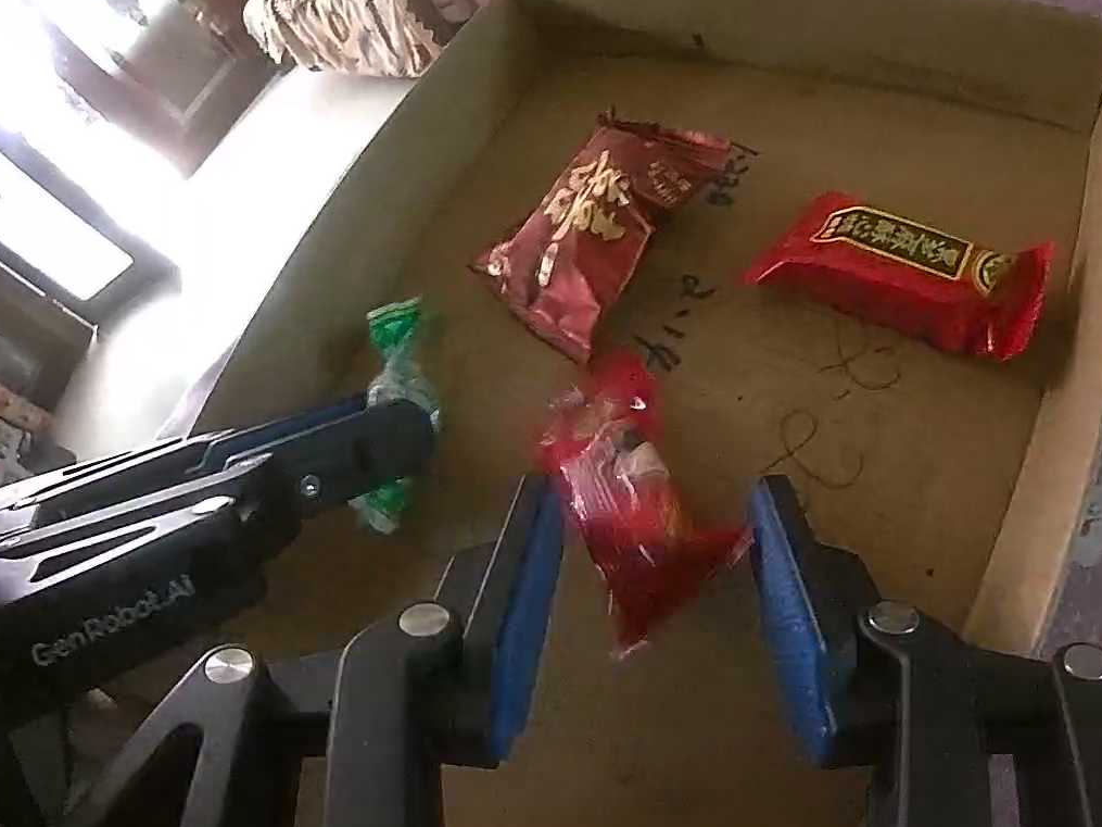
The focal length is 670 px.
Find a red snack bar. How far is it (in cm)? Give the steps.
Position in the image: (891, 271)
Edge pixels: (885, 325), (910, 221)
Apparent size = √((910 − 885)² + (325 − 221)²) = 107 px
Real size ≈ 2.3 cm
Distance = focal length × real size / apparent size = 670 × 2.3 / 107 = 14.4 cm
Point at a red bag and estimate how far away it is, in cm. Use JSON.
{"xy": [603, 433], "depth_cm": 13.5}
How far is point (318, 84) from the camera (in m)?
2.15
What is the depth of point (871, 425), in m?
0.14
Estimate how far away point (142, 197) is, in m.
2.19
